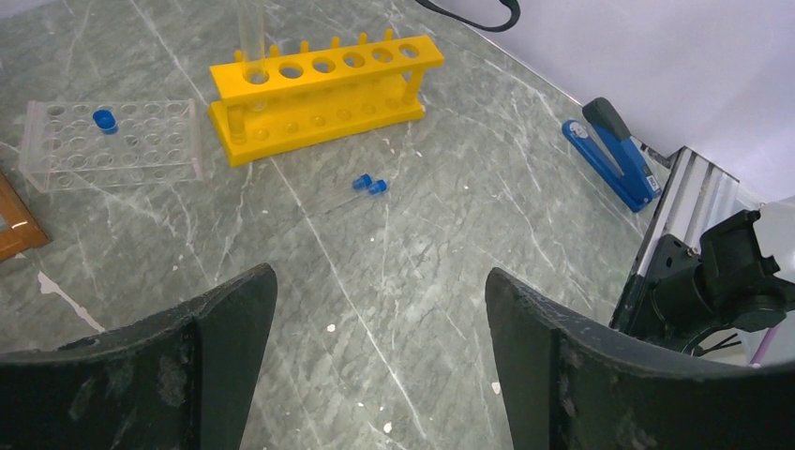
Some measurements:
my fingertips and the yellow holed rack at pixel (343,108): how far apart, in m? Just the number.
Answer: 0.351
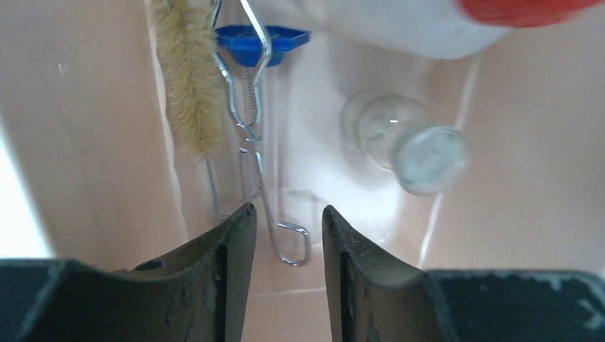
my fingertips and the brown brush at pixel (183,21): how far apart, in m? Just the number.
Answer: 0.101
